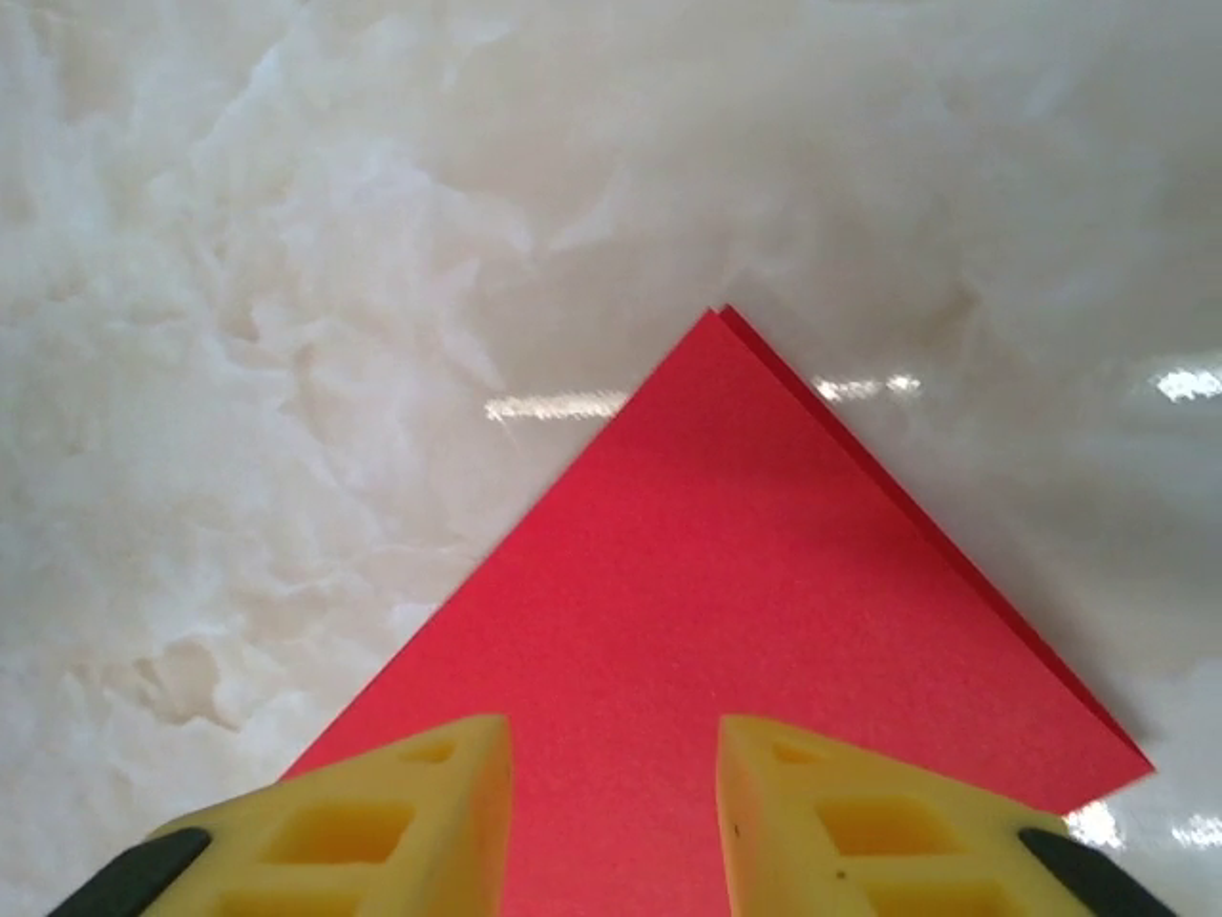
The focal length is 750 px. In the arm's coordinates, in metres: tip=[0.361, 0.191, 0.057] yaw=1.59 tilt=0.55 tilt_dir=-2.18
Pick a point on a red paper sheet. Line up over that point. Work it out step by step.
Red paper sheet: at (722, 562)
Going straight down, the gripper lands at: (732, 627)
Offset right in the image ≈ -0.003 m
Offset up in the image ≈ 0.012 m
Image right, in the arm's axes = (cos(yaw), sin(yaw)) = (cos(1.59), sin(1.59)) = (-0.019, 1.000)
Image up, in the arm's axes = (-sin(yaw), cos(yaw)) = (-1.000, -0.019)
Move = offset right × image right + offset up × image up = -0.003 × (-0.019, 1.000) + 0.012 × (-1.000, -0.019) = (-0.012, -0.003) m
New position = tip + move = (0.361, 0.191) + (-0.012, -0.003) = (0.349, 0.188) m
Length of the move = √((-0.012)² + (-0.003)²) = 0.012 m
Lined up before the move (within 0.02 m)? 0.012 < 0.02, so yes
